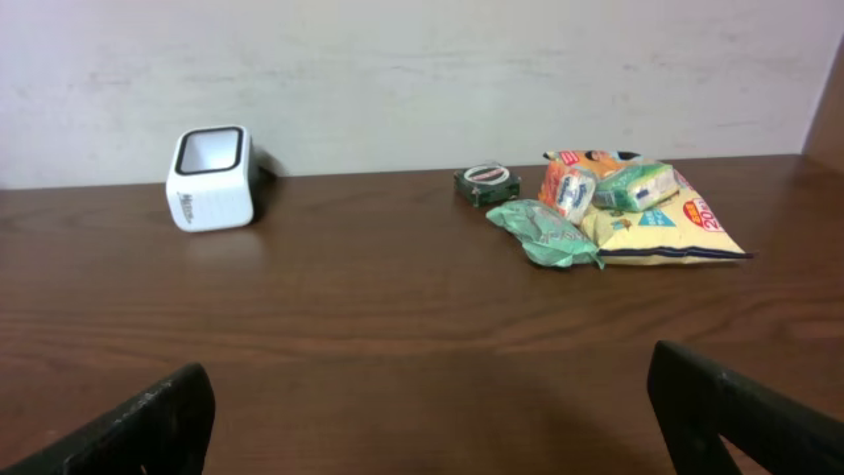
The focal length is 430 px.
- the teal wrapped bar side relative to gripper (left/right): right
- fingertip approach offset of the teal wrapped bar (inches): 11.5
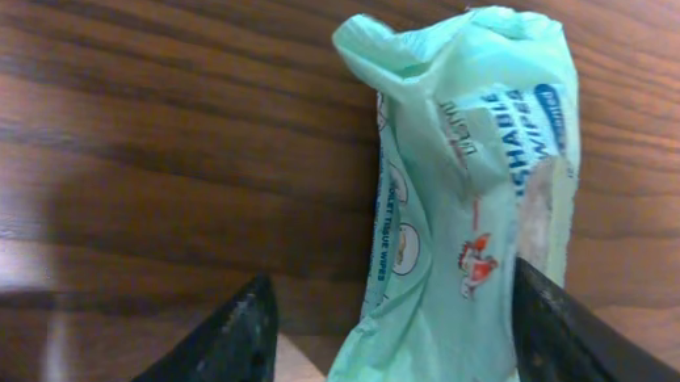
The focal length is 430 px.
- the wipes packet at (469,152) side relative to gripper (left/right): right
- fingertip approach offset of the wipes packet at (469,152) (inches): 0.2
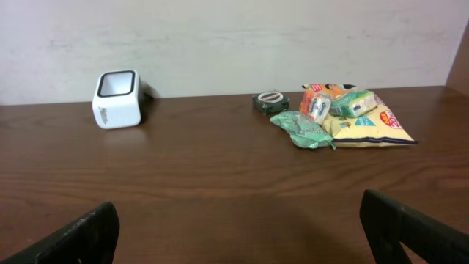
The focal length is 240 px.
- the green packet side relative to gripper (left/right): right
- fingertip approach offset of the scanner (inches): 14.4
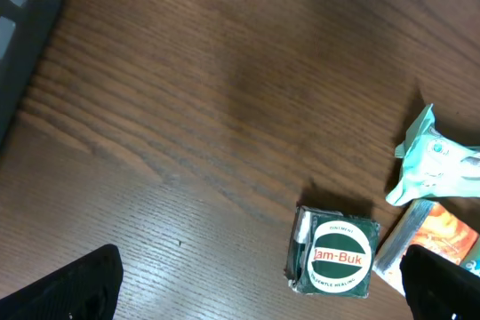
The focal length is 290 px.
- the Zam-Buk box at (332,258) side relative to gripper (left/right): right
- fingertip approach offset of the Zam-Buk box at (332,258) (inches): 3.6
